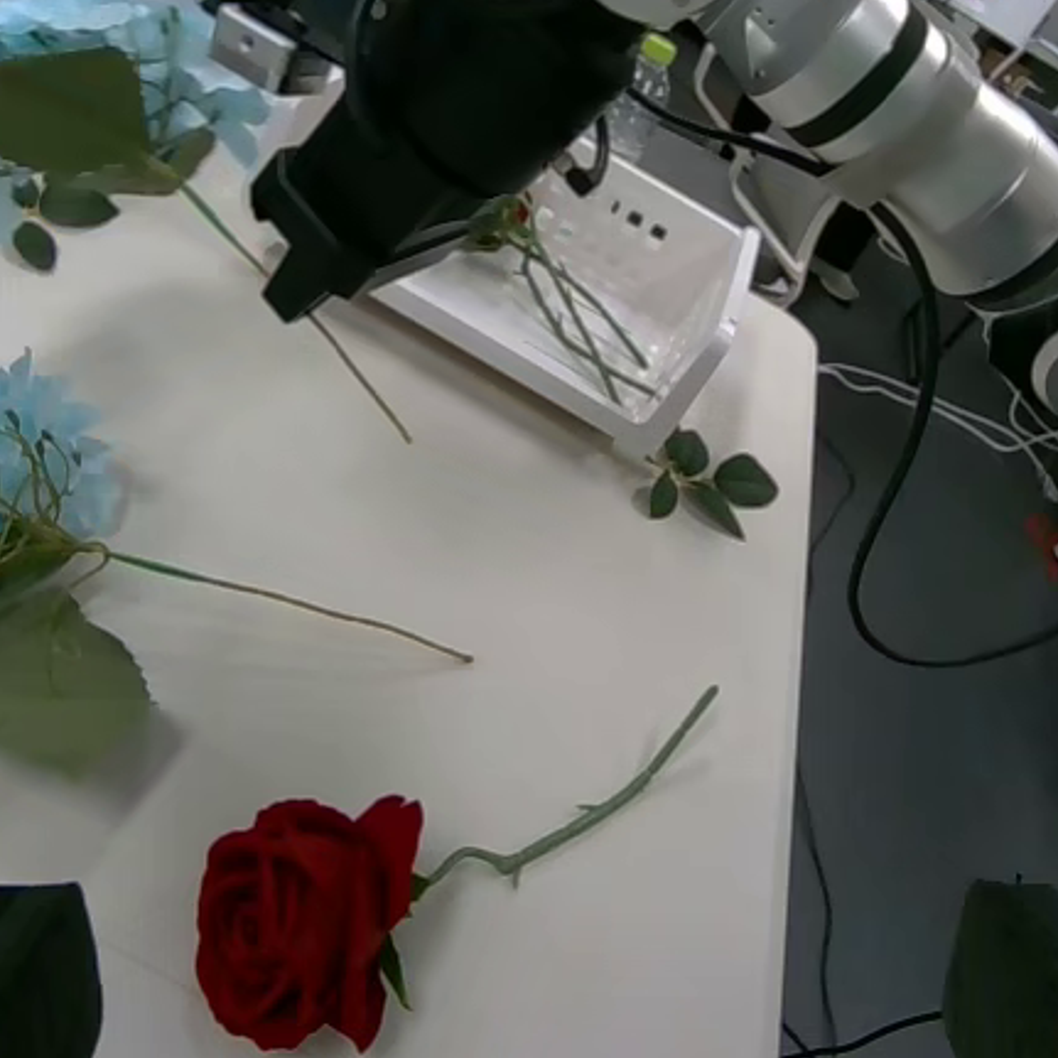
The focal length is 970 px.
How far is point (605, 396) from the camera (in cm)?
76.3
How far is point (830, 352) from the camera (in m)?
2.996
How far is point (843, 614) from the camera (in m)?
2.069
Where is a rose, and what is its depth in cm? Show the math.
Pixel: (308, 924)
Opposite edges: (197, 918), (395, 927)
Span in the image = √((395 − 197)² + (927 − 918)²) = 198 px
Real span ≈ 7.3 cm
Distance = focal length × real span ÷ span in the image = 970 × 7.3 ÷ 198 = 35.8 cm
